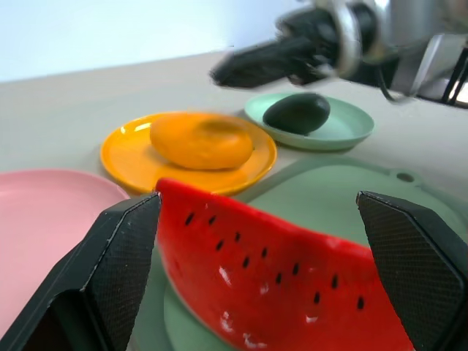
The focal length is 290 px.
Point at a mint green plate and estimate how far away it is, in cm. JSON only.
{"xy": [344, 128], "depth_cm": 43.2}
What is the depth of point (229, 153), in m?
0.295
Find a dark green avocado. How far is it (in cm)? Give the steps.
Location: (296, 112)
Opposite edges: (270, 107), (327, 117)
Span in pixels = sqrt((327 - 270)^2 + (117 - 107)^2) = 58 px
Physical span: about 8.1 cm
Depth = focal length * physical span / span in pixels = 290 * 8.1 / 58 = 40.5 cm
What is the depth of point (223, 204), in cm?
14.8
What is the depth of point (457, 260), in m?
0.060
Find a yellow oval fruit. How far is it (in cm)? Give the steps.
Location: (201, 140)
Opposite edges: (151, 141), (252, 141)
Span in pixels = 252 - 151 = 101 px
Physical span: about 10.6 cm
Depth = focal length * physical span / span in pixels = 290 * 10.6 / 101 = 30.4 cm
